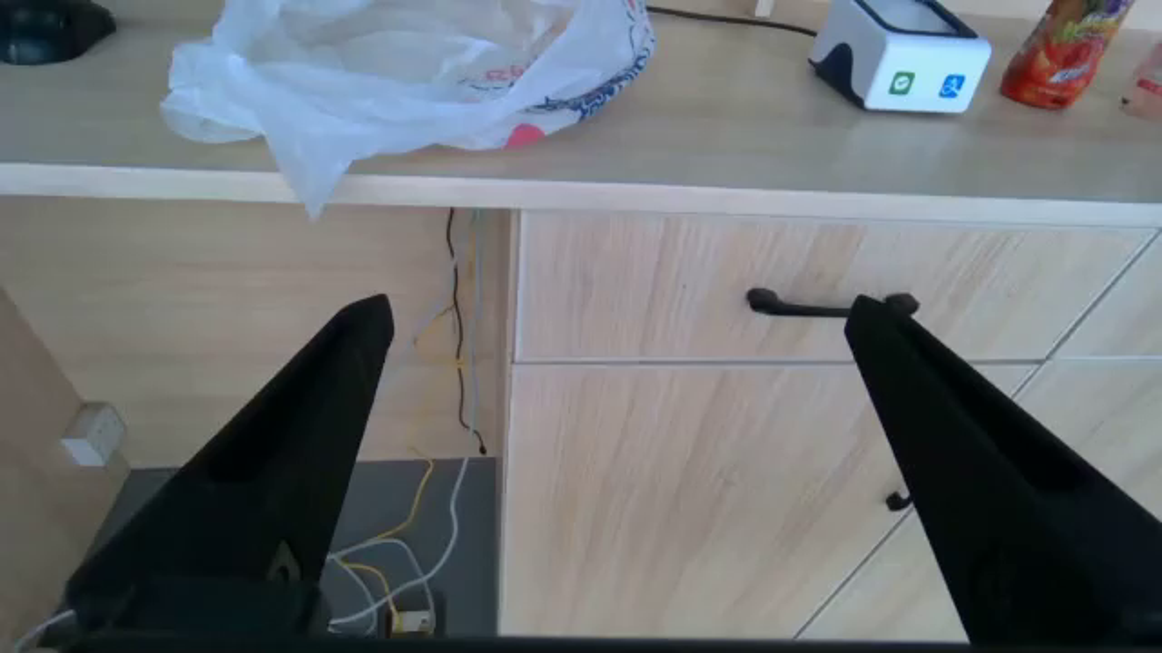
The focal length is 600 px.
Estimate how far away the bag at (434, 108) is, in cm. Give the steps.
Physical size ≈ 24.3 cm
Edges: (162, 108), (598, 108)
Size in pixels = 598 − 162 = 436 px
Depth = focal length × physical size ÷ size in pixels = 600 × 24.3 ÷ 436 = 33.4 cm
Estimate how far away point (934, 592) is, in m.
0.863
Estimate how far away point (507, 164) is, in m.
0.362
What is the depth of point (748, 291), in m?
0.434
